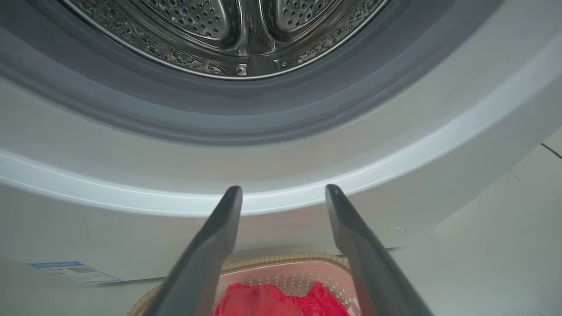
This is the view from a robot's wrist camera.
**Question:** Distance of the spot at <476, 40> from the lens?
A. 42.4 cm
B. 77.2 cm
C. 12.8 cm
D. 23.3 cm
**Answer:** C

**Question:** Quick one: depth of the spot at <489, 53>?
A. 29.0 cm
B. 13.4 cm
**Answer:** B

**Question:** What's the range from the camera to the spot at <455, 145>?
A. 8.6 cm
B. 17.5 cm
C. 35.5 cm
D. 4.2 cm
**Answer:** B

